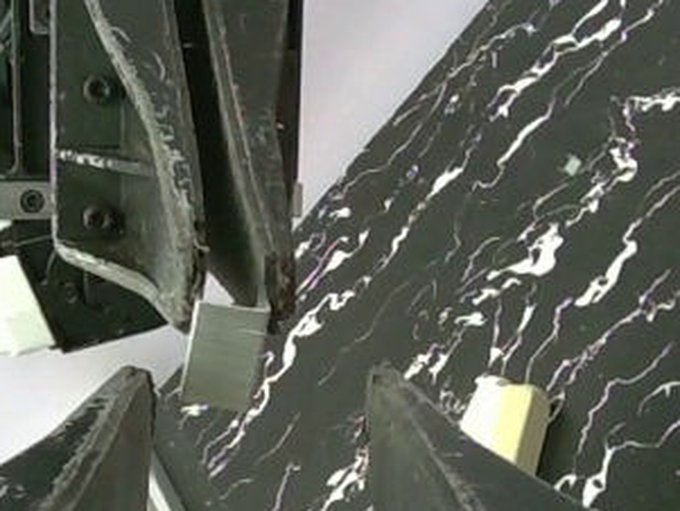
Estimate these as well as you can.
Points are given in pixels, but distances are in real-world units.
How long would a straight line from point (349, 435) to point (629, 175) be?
25.8 cm.
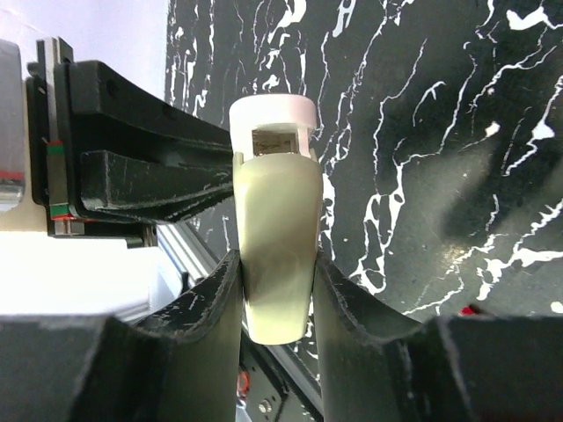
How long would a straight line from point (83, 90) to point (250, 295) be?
10.2 cm.
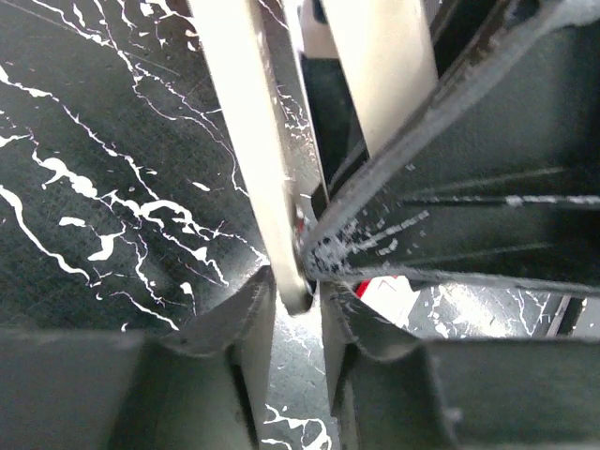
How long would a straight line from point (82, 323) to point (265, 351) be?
12.0 cm.
